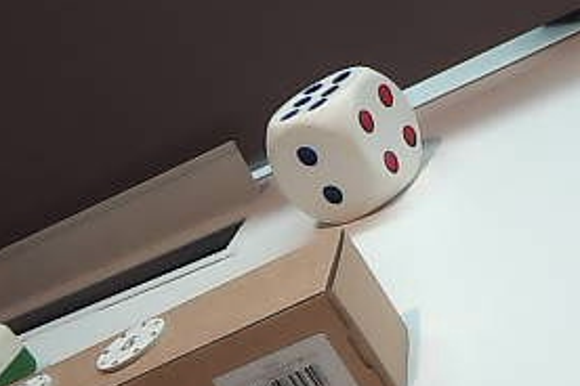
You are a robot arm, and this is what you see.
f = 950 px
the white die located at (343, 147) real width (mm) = 110
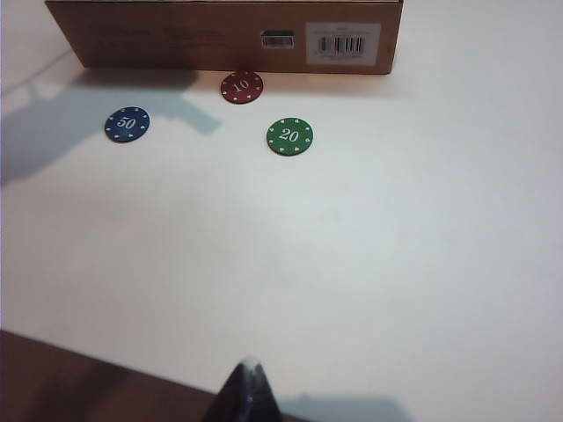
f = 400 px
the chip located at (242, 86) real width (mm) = 39
